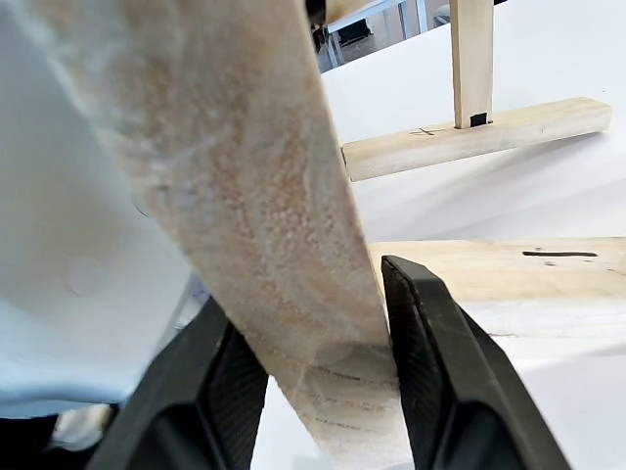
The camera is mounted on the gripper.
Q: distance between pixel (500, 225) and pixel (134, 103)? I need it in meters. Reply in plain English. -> Straight line: 0.229 meters.
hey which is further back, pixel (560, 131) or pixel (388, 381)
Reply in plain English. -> It would be pixel (560, 131).
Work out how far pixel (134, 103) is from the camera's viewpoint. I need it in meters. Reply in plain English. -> That's 0.055 meters.
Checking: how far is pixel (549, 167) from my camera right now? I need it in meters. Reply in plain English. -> It's roughly 0.236 meters from the lens.
